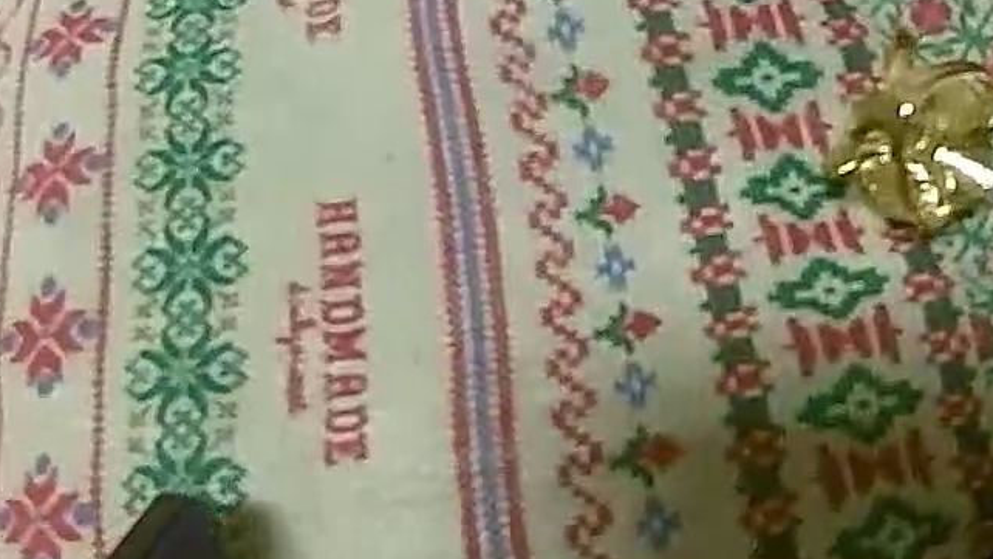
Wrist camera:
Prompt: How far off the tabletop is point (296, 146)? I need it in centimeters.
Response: 0.0 centimeters

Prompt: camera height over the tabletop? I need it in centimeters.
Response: 12.2 centimeters

